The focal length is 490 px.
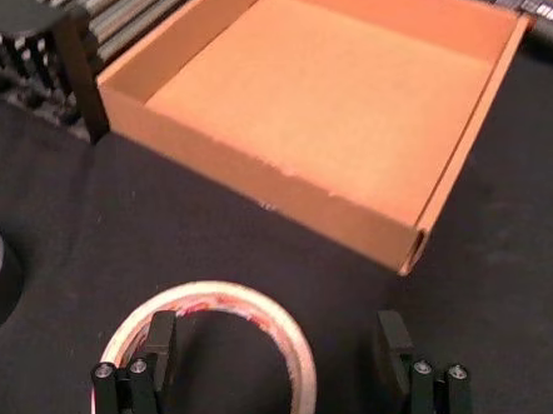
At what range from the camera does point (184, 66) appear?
1.119 feet

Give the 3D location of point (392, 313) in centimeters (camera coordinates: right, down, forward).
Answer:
(4.1, 3.8, 17.9)

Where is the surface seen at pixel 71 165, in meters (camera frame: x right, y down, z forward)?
(-0.122, -0.025, 0.288)

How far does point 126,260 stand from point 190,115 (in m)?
0.108

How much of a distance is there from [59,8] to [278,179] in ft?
0.456

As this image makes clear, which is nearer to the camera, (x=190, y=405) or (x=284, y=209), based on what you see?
(x=190, y=405)

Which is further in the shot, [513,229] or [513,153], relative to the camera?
[513,153]

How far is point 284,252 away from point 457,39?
21.4 centimetres

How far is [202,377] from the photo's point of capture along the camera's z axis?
219 millimetres

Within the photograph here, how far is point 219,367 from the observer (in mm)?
222

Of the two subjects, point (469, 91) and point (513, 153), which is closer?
point (513, 153)

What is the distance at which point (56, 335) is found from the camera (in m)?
0.228

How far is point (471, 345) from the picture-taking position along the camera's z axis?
9.06 inches

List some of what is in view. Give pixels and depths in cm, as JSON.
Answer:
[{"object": "brown box", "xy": [318, 110], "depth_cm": 31.8}, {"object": "white tape", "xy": [207, 353], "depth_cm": 22.5}]

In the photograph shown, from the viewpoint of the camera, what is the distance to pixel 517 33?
0.309m

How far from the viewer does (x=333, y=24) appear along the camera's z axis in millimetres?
377

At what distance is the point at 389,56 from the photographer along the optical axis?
35.3 centimetres

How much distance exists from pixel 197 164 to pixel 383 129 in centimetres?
11.9
